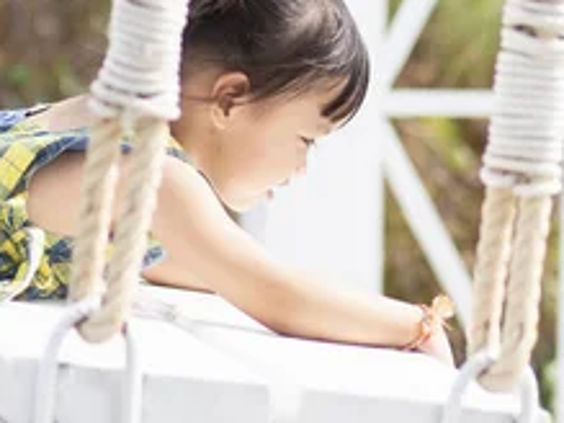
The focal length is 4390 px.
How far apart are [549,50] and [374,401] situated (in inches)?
13.0

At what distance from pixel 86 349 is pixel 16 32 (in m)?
6.92

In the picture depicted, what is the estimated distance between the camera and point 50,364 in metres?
3.62

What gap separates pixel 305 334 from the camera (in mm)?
4638

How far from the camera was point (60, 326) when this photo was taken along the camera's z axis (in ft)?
12.1

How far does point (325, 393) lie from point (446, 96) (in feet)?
14.5

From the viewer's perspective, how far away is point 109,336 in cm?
372

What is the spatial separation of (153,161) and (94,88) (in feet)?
0.37

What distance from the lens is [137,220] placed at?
11.9ft

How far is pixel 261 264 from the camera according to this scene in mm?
4604

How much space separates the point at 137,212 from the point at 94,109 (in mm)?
119

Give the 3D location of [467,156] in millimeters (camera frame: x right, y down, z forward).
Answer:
(453, -135, 10734)

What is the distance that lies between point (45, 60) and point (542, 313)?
52.5 inches

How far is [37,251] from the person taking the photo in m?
4.83

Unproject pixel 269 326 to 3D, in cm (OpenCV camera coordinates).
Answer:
(-1, 12, 468)

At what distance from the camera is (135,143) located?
3.67 metres

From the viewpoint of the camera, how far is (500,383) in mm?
3682

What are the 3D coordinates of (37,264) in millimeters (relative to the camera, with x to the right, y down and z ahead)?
(-268, 58, 4816)
